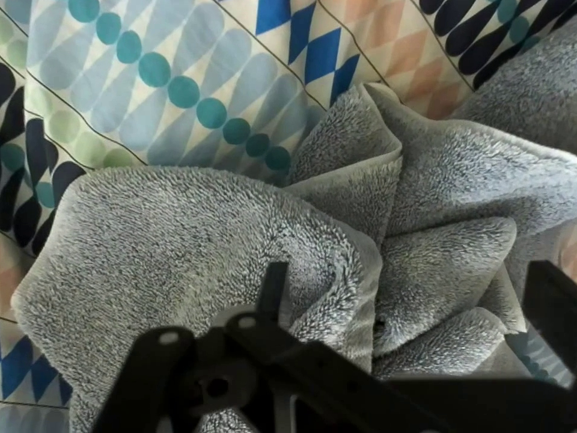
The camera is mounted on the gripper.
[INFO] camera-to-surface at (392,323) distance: 261mm
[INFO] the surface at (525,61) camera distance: 256mm
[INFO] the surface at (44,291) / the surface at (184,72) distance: 152mm
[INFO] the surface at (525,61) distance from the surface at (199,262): 228mm
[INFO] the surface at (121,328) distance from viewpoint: 276mm
